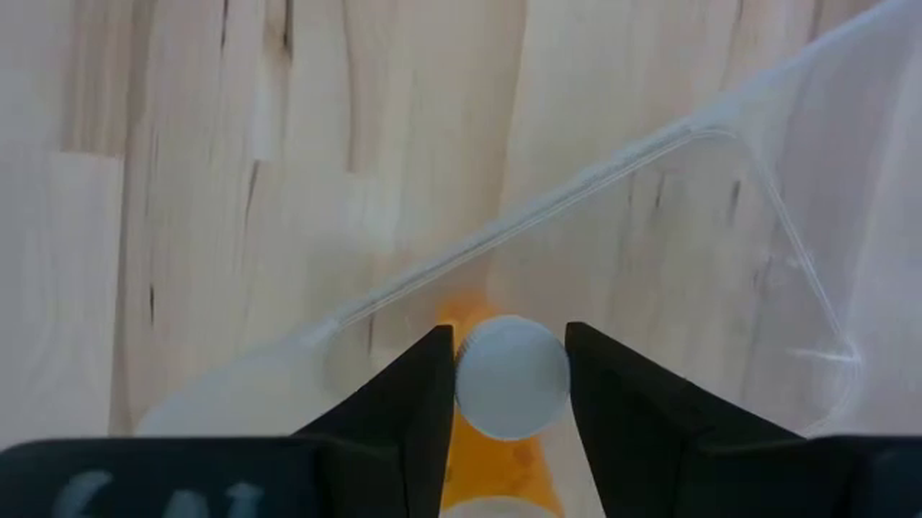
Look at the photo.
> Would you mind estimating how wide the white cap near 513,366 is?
0.022 m.
